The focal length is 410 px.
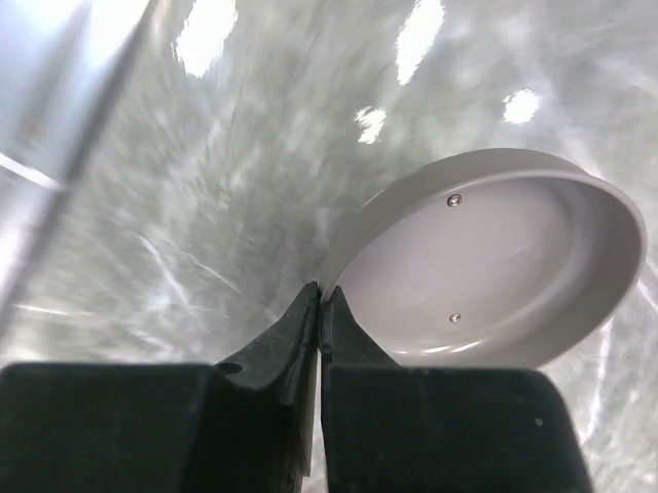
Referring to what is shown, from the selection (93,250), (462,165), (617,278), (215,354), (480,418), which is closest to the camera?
(480,418)

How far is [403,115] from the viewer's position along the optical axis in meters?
0.17

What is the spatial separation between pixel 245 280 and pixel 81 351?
0.258 ft

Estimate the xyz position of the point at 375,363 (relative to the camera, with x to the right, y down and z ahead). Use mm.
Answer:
(8, 23, 79)

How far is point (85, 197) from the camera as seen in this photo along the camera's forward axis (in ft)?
0.53

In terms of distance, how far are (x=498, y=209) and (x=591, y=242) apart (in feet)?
0.13

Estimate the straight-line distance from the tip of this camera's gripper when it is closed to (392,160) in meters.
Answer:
0.07

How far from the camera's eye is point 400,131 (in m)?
0.18

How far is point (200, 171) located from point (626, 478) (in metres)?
0.33

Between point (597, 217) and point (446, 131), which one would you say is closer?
point (597, 217)

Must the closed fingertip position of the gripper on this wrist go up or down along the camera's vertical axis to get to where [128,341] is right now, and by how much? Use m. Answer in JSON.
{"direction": "down", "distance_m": 0.025}

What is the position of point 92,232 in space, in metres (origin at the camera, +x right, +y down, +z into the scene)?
(-0.101, -0.005, 0.165)

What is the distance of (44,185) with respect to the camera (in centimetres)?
15.6

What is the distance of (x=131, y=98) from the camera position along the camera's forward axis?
0.15 metres

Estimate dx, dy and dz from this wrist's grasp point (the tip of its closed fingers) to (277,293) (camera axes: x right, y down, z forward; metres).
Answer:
(-0.022, 0.004, 0.037)

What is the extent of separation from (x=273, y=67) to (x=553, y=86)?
0.13 m

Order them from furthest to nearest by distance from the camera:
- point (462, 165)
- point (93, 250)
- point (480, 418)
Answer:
1. point (93, 250)
2. point (462, 165)
3. point (480, 418)

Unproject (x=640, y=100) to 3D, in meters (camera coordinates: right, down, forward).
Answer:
(0.147, -0.070, 0.194)

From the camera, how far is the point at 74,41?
0.14m

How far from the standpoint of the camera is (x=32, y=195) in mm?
156

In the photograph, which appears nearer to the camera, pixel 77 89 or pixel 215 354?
pixel 77 89

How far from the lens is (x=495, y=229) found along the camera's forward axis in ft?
0.47

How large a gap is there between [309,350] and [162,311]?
0.12 m

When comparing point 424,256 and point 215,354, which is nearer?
point 424,256

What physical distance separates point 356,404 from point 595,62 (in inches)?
8.50

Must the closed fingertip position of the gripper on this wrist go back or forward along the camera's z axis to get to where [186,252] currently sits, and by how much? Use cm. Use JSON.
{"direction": "forward", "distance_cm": 2.5}

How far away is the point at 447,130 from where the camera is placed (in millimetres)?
180
